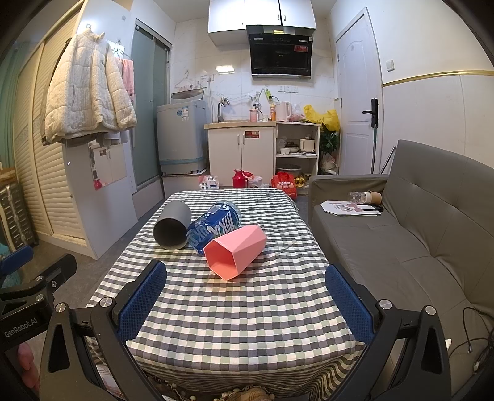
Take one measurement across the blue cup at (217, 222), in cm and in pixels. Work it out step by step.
Actual size ~ 11.5 cm
Opposite edges: (189, 244), (237, 207)
Size in pixels = sqrt((237 - 189)**2 + (244 - 207)**2) = 61 px
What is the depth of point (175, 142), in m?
1.85
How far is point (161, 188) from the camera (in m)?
2.04
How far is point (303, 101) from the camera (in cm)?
202.2
